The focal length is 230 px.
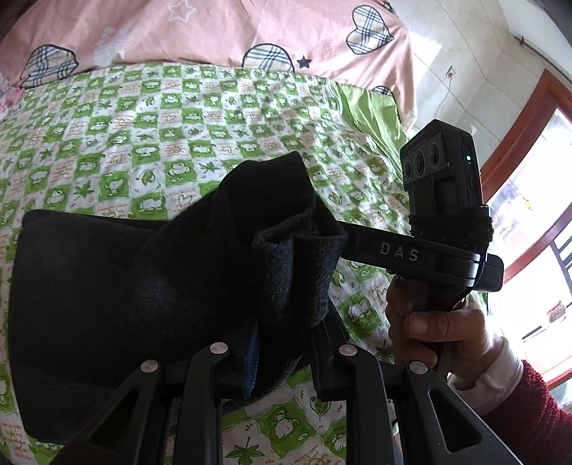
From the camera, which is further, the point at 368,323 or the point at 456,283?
the point at 368,323

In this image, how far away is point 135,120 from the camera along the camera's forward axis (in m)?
0.279

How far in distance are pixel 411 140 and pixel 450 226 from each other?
0.085 meters

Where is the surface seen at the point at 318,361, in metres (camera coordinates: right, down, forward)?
(0.012, 0.047, 0.076)

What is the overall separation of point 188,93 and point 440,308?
1.573 feet

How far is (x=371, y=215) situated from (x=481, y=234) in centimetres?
21.6

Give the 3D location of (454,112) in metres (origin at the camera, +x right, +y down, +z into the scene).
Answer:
(1.276, -0.932, 1.249)

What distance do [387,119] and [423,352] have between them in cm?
72.5

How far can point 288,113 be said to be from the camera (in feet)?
1.473

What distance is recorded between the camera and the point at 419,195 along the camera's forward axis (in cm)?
15.8

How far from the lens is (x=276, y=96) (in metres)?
0.454

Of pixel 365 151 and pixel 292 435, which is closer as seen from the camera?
pixel 292 435

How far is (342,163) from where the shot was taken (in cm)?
39.8

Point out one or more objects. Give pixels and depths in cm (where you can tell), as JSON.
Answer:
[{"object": "black pants", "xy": [112, 293]}, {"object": "green-and-white quilt", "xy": [176, 134], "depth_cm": 30.1}]

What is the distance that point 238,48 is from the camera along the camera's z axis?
411 millimetres

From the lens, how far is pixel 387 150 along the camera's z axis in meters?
0.505

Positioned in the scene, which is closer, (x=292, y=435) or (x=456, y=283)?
(x=456, y=283)

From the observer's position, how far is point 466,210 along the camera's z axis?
0.363ft
